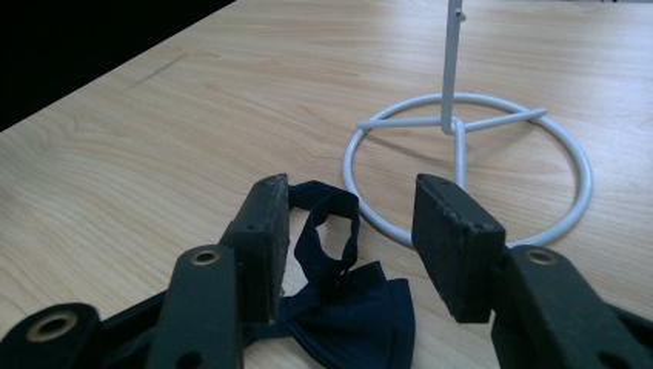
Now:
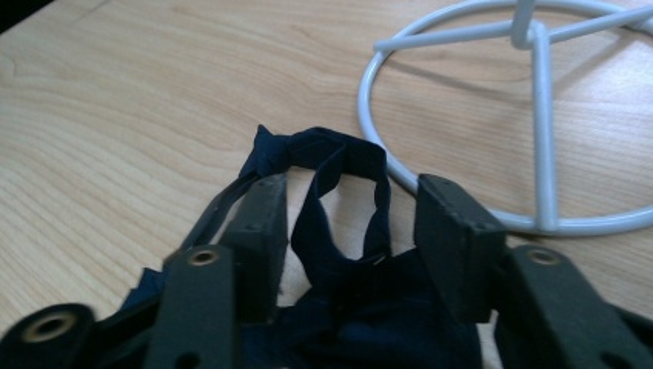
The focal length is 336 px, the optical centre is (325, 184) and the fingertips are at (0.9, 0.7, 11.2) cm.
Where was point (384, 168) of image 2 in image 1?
[357, 210]
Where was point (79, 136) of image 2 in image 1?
[130, 180]
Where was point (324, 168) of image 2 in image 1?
[316, 208]
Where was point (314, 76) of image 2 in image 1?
[313, 143]
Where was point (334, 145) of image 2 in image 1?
[324, 193]
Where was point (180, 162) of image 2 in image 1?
[211, 202]
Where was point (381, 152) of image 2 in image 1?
[355, 199]
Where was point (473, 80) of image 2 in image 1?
[425, 152]
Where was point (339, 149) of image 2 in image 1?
[327, 196]
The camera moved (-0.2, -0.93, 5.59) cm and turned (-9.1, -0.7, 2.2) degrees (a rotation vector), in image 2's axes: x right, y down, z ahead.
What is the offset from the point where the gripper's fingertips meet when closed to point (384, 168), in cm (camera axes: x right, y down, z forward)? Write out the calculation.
Match in image 1: (357, 210)
Lens distortion: small
With the camera's turn undone = (357, 210) rotated by (9.1, 0.7, -2.2) degrees = (361, 155)
Disparity in x = 361 - 384 = -23 px
Pixels from centre = 361 - 325 = 36 px
Depth = (focal length · move right - pixels from centre · move ahead) / disparity = (336 · (-0.2) - 36 · 5.59) / (-23) = (-67.2 - 201.24) / (-23) = -268.44 / (-23) = 11.7 cm
Right of the camera = (x - centre x) · depth / focal length = (384 - 325) · 11.7 / 336 = 2.1 cm
Down from the camera = (y - centre y) · depth / focal length = (168 - 184) · 11.7 / 336 = -0.6 cm
Offset = (right, down, depth) - fingertips = (2.1, -0.6, 11.7) - (0.9, 0.7, 11.2) = (1.2, -1.3, 0.5) cm
Would the fingertips close on that exact spot? maybe
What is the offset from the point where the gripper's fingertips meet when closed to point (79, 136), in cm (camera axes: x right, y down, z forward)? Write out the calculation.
Match in image 1: (130, 180)
Lens distortion: small
With the camera's turn undone = (130, 180) rotated by (9.1, 0.7, -2.2) degrees = (132, 134)
Disparity in x = 132 - 79 = 53 px
Pixels from centre = 132 - 325 = -193 px
Depth = (focal length · move right - pixels from centre · move ahead) / disparity = (336 · (-0.2) - (-193) · 5.59) / 53 = (-67.2 - (-1078.87)) / 53 = 1011.67 / 53 = 19.1 cm
Right of the camera ≈ -14.2 cm
Down from the camera ≈ -2.8 cm
Offset = (right, down, depth) - fingertips = (-14.2, -2.8, 19.1) - (0.9, 0.7, 11.2) = (-15.1, -3.5, 7.9) cm
Would the fingertips close on that exact spot? no
